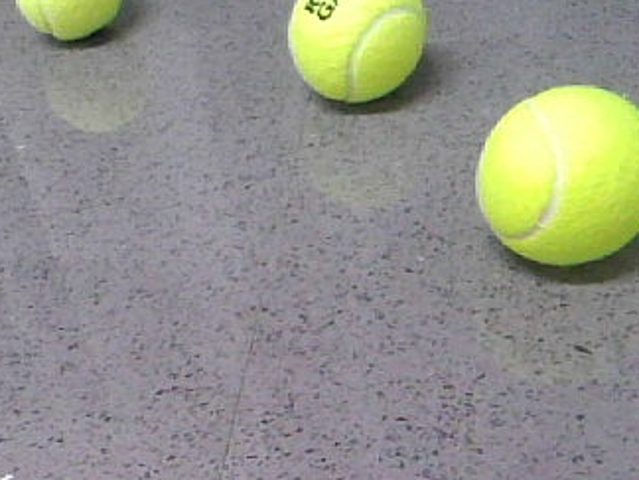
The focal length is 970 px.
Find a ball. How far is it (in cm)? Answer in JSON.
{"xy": [570, 168], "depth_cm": 34.8}
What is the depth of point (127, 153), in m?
0.503
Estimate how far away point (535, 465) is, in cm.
32.0
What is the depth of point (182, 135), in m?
0.508
